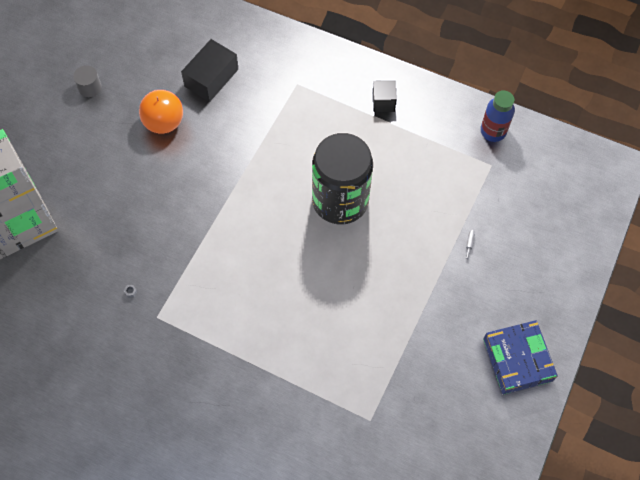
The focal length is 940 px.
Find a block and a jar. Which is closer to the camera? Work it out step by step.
Block: pixel (210, 70), depth ≈ 148.3 cm
Jar: pixel (341, 178), depth ≈ 130.1 cm
Depths: 130.1 < 148.3
Closer to the camera: jar
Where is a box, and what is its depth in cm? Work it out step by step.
Position in the image: (520, 357)
Edge pixels: (510, 327), (530, 387)
Apparent size = √((530 - 510)² + (387 - 327)²) = 63 px
Actual size ≈ 8.7 cm
Distance from the camera = focal length × actual size / apparent size = 940 × 8.7 / 63 = 129.8 cm
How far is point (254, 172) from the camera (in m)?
1.456
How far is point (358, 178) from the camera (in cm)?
130.3
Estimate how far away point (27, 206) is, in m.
1.314
